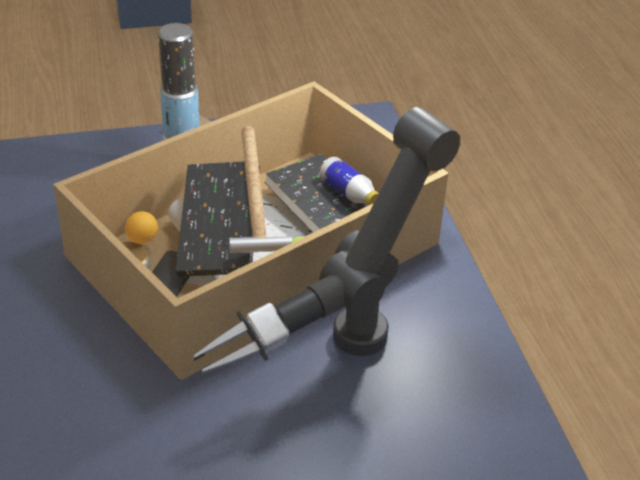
The box at column 213, row 219 — depth? Report lengths in m. -> 1.95 metres.
Depth ordering question: the can at column 176, row 58 in front of the spot at column 265, row 420 relative to the camera? Return a boolean. -> False
Any idea how far the can at column 176, row 58 is from the bottle at column 348, row 181? Report lengths in m. -> 0.40 metres.
How big is the depth gap between the spot at column 453, row 204 and the hammer at column 255, row 205? Report lengths in m. -> 1.34 metres.
